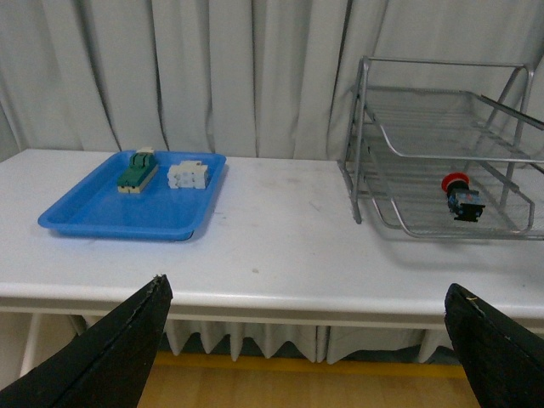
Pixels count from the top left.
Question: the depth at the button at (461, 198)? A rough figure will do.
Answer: 46 centimetres

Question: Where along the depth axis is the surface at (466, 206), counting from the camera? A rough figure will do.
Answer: 45 centimetres

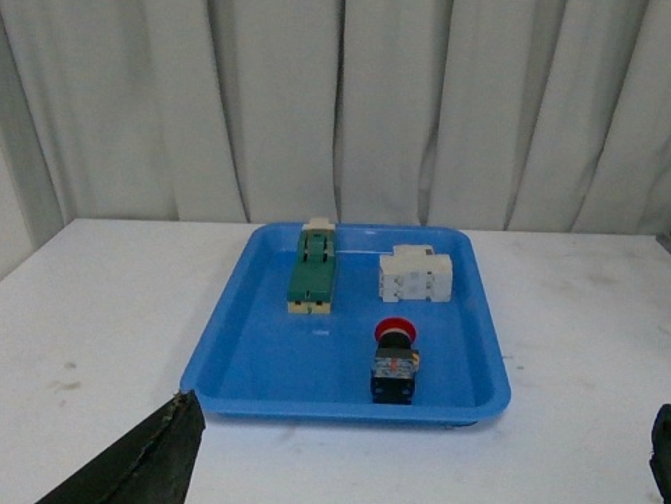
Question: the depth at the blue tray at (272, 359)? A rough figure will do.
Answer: 52 centimetres

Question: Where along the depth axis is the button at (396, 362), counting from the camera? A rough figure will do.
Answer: 46 centimetres

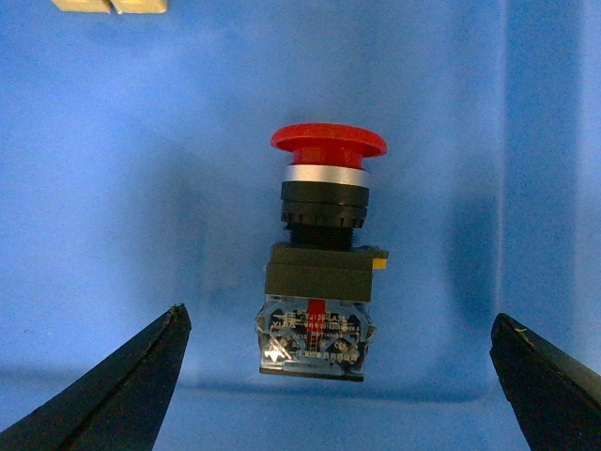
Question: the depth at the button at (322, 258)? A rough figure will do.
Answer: 11 centimetres

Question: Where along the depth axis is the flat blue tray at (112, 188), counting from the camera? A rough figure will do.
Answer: 15 centimetres

